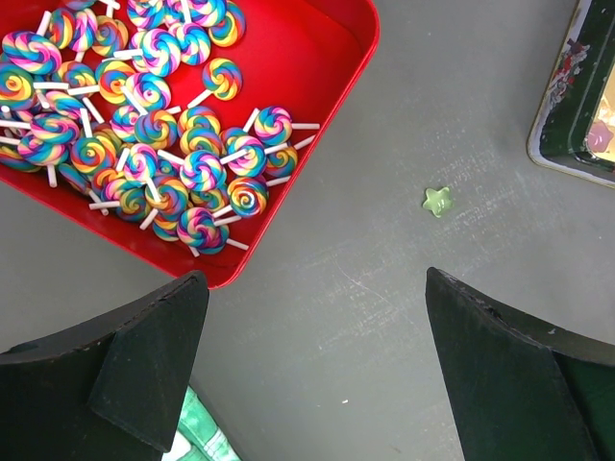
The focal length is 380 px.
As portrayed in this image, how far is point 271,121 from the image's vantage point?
24.3cm

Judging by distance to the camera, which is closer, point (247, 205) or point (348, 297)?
point (247, 205)

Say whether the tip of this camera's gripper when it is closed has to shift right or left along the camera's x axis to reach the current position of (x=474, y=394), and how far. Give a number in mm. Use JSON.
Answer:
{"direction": "right", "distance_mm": 44}

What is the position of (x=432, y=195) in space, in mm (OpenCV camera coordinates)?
(86, -26, 269)

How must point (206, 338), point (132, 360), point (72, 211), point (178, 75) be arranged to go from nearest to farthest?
1. point (132, 360)
2. point (72, 211)
3. point (178, 75)
4. point (206, 338)

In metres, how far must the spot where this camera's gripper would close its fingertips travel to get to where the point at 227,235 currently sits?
0.12

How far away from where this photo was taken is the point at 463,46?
25.4 centimetres

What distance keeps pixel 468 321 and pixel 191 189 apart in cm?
19.4

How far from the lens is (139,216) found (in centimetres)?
24.5

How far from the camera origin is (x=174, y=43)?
8.99 inches

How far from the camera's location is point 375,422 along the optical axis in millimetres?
296

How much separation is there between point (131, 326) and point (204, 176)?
0.513 ft

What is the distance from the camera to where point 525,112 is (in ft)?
0.86

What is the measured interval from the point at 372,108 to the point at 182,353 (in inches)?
7.98

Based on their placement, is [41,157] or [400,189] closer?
[41,157]

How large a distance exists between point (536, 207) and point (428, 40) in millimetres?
144

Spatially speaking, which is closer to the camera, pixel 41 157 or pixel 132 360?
pixel 132 360

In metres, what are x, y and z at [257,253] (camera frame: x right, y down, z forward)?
(-0.040, 0.016, 0.270)

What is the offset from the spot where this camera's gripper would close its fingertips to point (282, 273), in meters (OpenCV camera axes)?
(-0.023, 0.011, 0.124)

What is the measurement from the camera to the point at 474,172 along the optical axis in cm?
26.8

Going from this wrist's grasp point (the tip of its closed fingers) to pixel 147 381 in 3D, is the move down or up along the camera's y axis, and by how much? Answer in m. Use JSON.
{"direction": "down", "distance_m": 0.020}

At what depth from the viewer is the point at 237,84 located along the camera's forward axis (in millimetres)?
243

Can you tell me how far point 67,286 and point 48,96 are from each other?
5.09 inches

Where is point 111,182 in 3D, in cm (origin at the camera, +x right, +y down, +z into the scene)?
(-12.5, -3.0, 23.2)

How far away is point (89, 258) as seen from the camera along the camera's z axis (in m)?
0.26

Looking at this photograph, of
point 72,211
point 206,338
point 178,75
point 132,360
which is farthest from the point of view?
point 206,338

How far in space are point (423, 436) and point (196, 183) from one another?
26.2cm
